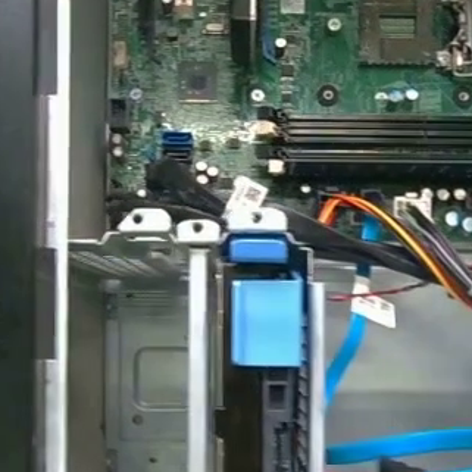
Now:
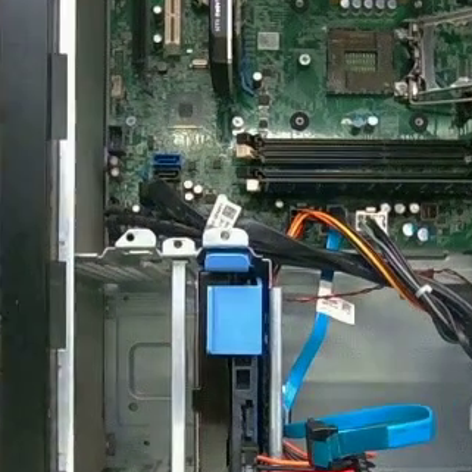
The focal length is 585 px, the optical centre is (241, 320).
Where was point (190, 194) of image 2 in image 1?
[203, 177]
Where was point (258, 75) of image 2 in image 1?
[281, 42]
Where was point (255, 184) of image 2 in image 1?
[278, 165]
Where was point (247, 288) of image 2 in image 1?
[282, 284]
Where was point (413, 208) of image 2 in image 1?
[459, 194]
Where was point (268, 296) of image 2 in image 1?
[307, 293]
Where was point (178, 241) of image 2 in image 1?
[198, 224]
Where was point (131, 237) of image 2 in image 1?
[139, 219]
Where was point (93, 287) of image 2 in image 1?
[91, 283]
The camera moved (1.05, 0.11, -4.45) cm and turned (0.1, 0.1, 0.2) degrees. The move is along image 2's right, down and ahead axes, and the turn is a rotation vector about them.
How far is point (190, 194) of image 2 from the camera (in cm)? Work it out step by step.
In image 1: (203, 177)
Lens distortion: small
Without the rotation = (203, 177) rotated by (-0.1, -0.1, -0.2) degrees = (201, 178)
Parallax in y = 178 - 194 = -16 px
Pixels from centre = 178 - 320 = -142 px
Depth = (focal length × move down - pixels from centre × move ahead) / parallax = (585 × 0.11 - (-142) × (-4.45)) / (-16) = (64.35 - 631.9) / (-16) = -567.55 / (-16) = 35.5 cm
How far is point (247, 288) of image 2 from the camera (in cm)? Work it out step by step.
In image 1: (282, 284)
Lens distortion: small
Without the rotation = (282, 284) rotated by (-0.1, -0.1, -0.2) degrees = (281, 285)
Parallax in x = 281 - 247 = 34 px
Pixels from centre = 281 - 241 = 40 px
Depth = (focal length × move right - pixels from centre × move ahead) / parallax = (585 × 1.05 - 40 × (-4.45)) / 34 = (614.25 - (-178)) / 34 = 792.25 / 34 = 23.3 cm
